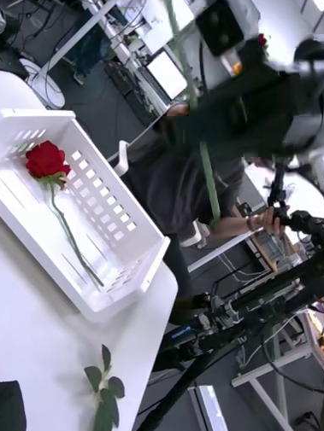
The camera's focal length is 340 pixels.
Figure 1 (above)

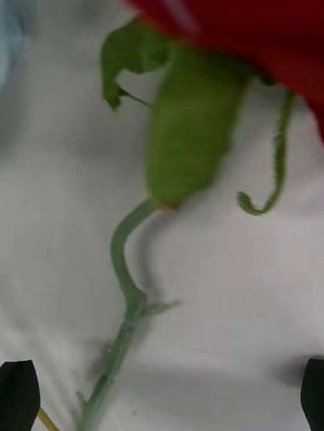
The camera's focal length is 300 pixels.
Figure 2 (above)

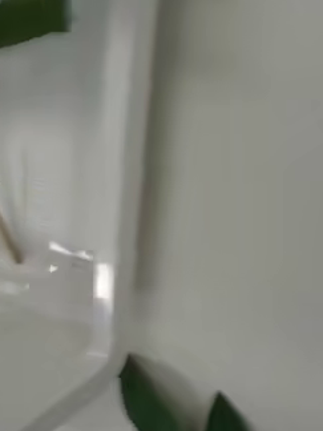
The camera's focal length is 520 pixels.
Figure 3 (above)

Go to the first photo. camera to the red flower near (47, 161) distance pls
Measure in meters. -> Approx. 0.70 m
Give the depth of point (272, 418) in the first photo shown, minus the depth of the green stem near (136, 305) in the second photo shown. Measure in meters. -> 2.77 m
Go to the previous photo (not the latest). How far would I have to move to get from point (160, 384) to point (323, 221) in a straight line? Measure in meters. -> Approx. 0.09 m
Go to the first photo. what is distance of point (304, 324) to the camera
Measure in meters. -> Approx. 2.49 m
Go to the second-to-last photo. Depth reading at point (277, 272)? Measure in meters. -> Approx. 0.09 m
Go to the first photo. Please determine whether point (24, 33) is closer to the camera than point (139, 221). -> Nope
